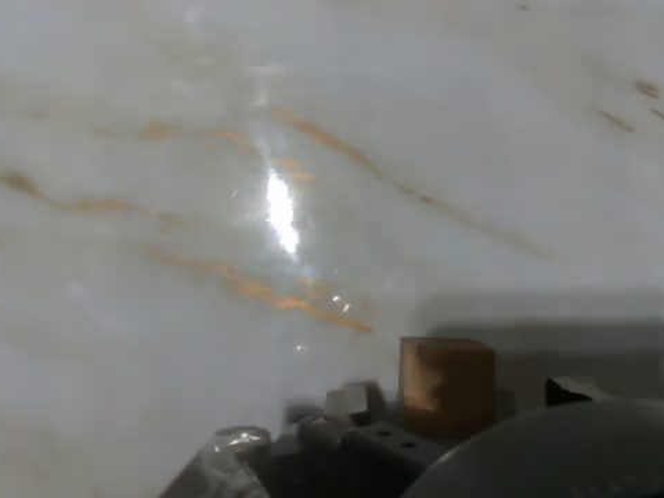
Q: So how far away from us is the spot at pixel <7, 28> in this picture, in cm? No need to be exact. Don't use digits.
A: Twenty-four centimetres
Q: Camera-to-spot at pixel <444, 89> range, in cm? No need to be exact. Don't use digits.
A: Twenty-four centimetres
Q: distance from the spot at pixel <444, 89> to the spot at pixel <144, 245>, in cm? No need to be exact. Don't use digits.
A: Thirteen centimetres
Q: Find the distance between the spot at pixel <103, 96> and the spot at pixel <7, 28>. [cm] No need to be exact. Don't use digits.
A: Four centimetres
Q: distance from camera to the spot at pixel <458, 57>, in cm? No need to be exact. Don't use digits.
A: Twenty-four centimetres
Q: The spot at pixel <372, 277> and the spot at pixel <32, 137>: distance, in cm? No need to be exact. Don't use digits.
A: Fourteen centimetres
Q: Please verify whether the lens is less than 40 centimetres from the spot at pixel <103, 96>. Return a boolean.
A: True
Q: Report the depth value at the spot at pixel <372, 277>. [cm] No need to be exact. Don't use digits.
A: Twenty-three centimetres
